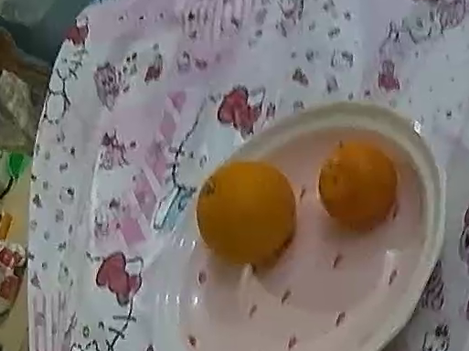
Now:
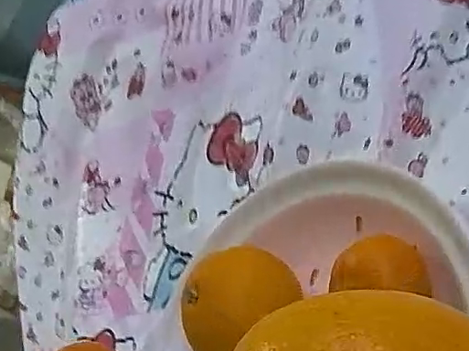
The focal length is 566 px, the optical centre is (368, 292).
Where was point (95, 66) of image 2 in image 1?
[116, 57]
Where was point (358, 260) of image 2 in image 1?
[342, 157]
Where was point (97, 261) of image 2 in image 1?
[112, 202]
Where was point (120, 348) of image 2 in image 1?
[129, 266]
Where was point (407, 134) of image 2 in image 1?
[381, 88]
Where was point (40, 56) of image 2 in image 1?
[69, 44]
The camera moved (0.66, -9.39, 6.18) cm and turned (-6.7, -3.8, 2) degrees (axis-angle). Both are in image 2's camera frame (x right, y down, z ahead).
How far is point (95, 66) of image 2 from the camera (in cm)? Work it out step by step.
Match in image 1: (116, 57)
Lens distortion: too large to triangulate
Estimated depth ≈ 44.1 cm
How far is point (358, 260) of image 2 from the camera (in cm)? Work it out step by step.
Match in image 1: (342, 157)
Lens distortion: small
Without the rotation = (342, 157) rotated by (6.7, 3.8, -2) degrees = (373, 85)
Parallax in y = 85 - 260 = -175 px
Pixels from centre = 85 - 292 = -207 px
Depth = (focal length * move down - pixels from centre * move ahead) / parallax = (566 * (-9.39) - (-207) * 6.18) / (-175) = (-5314.74 - (-1279.26)) / (-175) = -4035.48 / (-175) = 23.1 cm
